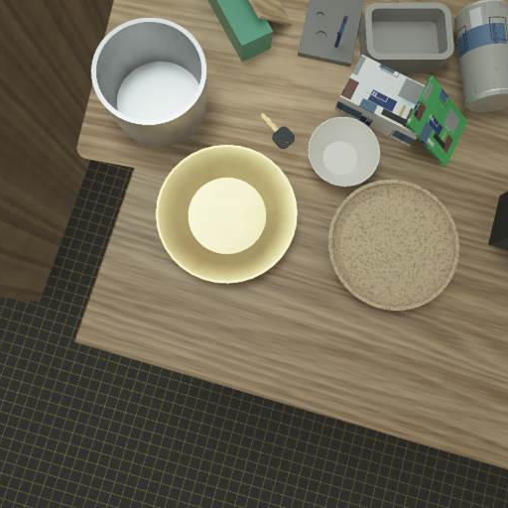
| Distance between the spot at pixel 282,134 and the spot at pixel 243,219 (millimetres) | 119 |
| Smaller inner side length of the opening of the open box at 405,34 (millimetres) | 60 |
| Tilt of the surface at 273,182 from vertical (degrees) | 63 |
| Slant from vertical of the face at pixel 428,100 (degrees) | 51 |
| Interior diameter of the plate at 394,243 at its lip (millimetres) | 149 |
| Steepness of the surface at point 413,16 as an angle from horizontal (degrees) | 89 |
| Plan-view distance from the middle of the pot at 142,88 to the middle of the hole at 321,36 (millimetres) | 221 |
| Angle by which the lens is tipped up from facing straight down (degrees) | 8 |
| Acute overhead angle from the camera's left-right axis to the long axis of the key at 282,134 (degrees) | 49 |
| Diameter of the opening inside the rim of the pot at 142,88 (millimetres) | 115 |
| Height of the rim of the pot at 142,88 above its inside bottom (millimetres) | 87 |
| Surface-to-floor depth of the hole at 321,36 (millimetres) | 3 |
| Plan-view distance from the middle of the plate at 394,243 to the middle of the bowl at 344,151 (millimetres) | 125 |
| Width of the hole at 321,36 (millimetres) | 15 |
